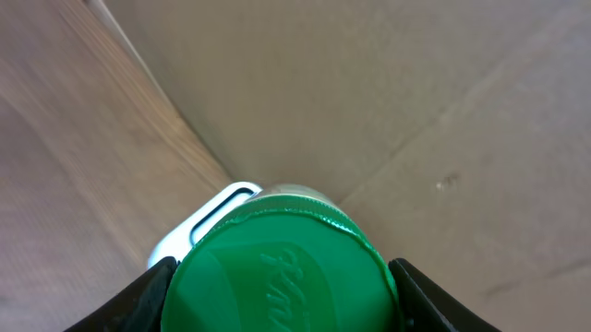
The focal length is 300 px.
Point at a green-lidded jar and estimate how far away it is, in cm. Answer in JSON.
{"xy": [283, 272], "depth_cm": 7.9}
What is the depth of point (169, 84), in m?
0.49
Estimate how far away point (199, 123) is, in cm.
46.5
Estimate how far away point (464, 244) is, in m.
0.26
